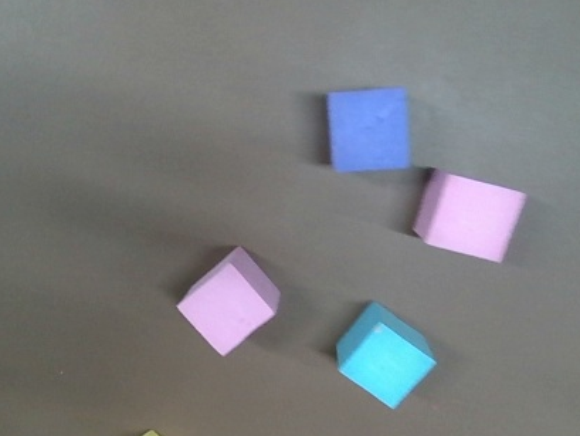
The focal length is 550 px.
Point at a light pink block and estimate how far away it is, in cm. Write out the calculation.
Position in the image: (234, 298)
Edges: (207, 274), (254, 329)
Size in the image = √((254 - 207)² + (329 - 274)²) = 72 px
Real size ≈ 6.2 cm
Distance from the camera = focal length × real size / size in the image = 550 × 6.2 / 72 = 47.4 cm
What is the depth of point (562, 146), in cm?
47.7
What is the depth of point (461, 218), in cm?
43.9
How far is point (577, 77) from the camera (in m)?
0.461
